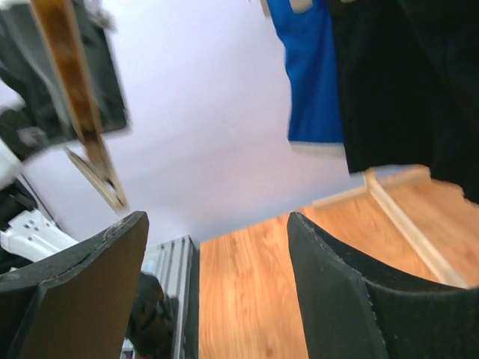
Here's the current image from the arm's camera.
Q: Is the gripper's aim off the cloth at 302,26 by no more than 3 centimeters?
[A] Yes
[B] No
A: [B] No
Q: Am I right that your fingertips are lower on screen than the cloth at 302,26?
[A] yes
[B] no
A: [A] yes
